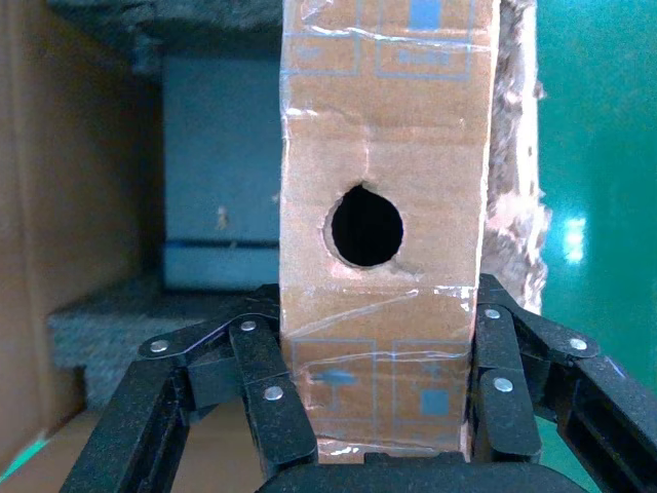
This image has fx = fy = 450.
How far does the camera sit from the box @ x=384, y=134, in centimeters? Number only.
Answer: 10.0
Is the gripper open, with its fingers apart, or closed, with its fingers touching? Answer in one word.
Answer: Open
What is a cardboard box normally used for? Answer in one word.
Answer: Packaging
I need the actual distance from the point at x=464, y=329 to the box @ x=384, y=134, not the on-screen one. Use centimeters. Number only.
Answer: 5.0
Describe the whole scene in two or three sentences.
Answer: A black gripper has its fingers on either side of a brown cardboard piece covered in clear tape, with a dark round hole in it. To the left is an open cardboard container with dark foam-like pieces and a flat blue-grey item inside. A shiny green surface is visible on the right.
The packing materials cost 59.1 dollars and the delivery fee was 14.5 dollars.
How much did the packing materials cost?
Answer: The packing materials cost 59.1 dollars.
Depth of the point at x=603, y=152 from the viewer, in centimeters? Number only.
Answer: 38.3
